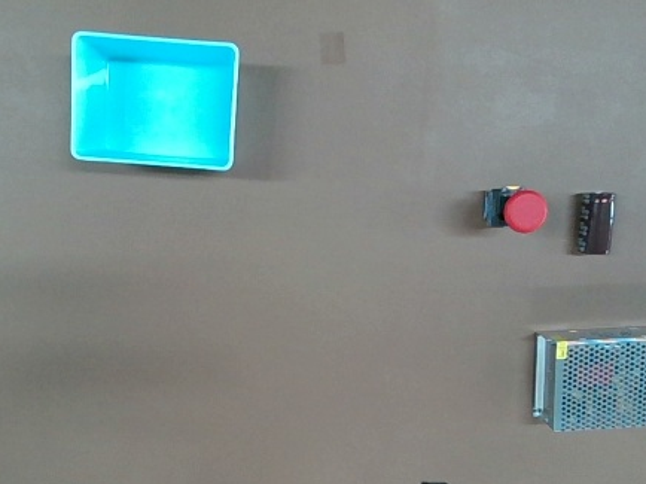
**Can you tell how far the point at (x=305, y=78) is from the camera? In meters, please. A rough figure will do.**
It's roughly 0.58 meters from the lens.

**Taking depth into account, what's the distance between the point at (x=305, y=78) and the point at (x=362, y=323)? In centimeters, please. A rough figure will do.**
26 centimeters or so.

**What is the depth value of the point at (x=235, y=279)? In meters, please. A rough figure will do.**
Depth: 0.59 meters.

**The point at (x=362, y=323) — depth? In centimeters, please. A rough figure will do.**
It's 61 centimeters away.

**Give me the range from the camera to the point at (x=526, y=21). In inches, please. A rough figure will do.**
The depth is 23 inches.

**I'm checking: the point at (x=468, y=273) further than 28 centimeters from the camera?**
Yes.

